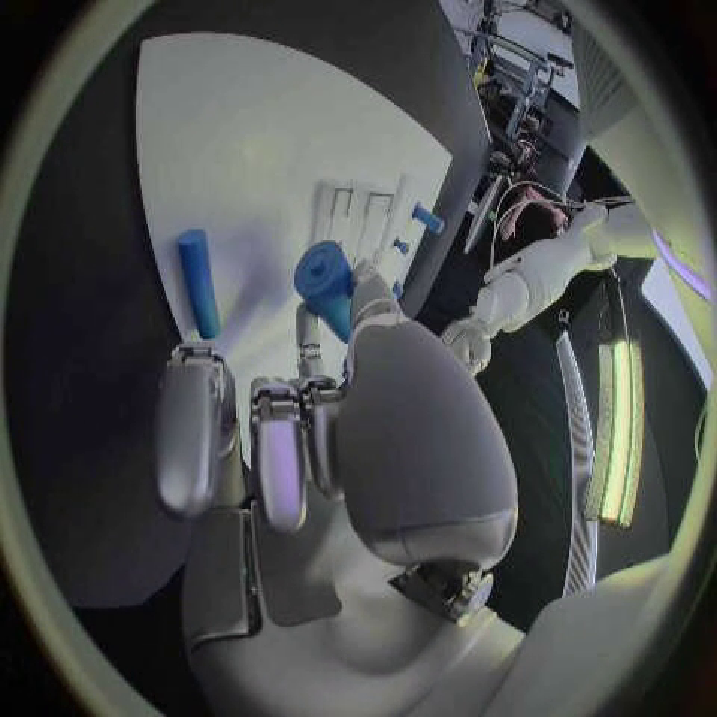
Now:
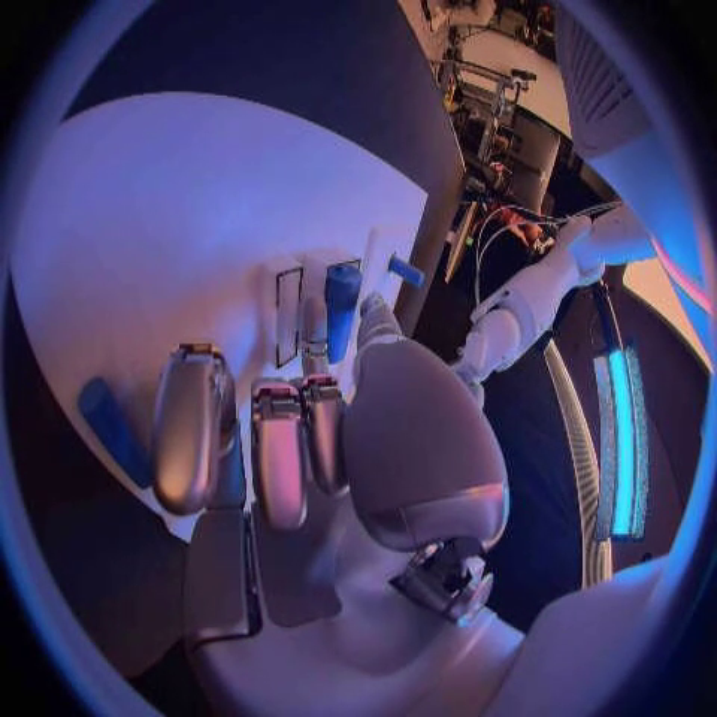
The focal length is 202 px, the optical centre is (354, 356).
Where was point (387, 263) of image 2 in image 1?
[412, 210]
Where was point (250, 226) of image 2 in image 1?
[318, 150]
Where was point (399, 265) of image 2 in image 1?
[423, 213]
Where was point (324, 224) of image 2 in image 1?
[367, 163]
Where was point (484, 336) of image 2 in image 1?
[495, 295]
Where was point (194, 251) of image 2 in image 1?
[280, 157]
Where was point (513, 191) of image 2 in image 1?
[536, 170]
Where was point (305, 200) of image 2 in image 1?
[355, 141]
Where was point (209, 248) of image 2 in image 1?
[290, 158]
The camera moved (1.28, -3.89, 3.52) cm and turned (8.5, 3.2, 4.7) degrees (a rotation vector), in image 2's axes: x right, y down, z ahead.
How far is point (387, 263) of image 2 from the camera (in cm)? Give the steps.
Match in image 1: (412, 210)
Lens distortion: too large to triangulate
Depth by eye ≈ 24.2 cm
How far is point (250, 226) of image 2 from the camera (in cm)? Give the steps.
Match in image 1: (318, 150)
Lens distortion: too large to triangulate
Depth by eye ≈ 8.4 cm
